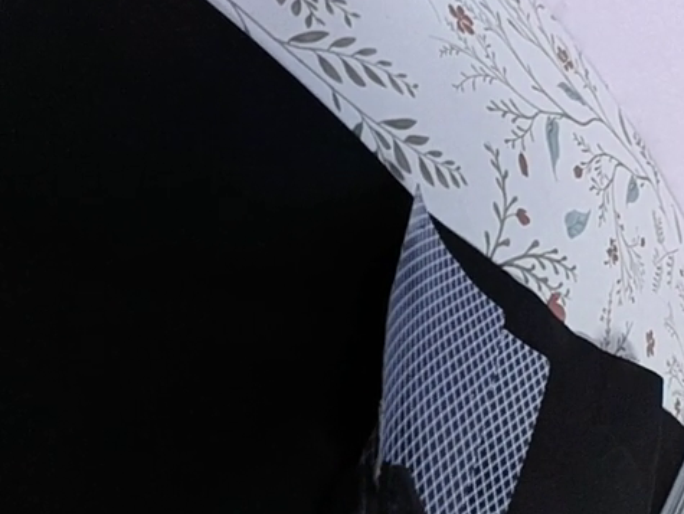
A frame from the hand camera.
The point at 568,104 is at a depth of 0.227 meters.
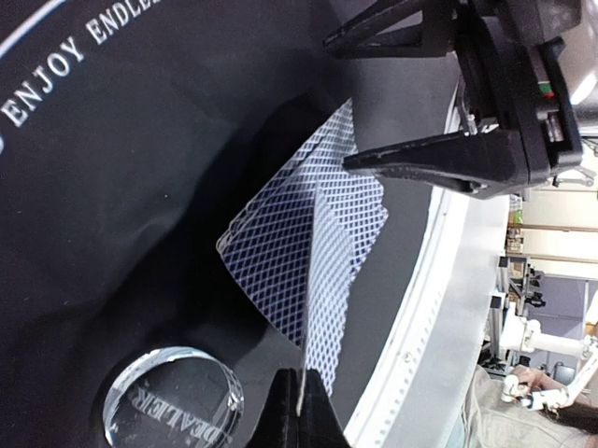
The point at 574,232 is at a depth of 3.329 meters.
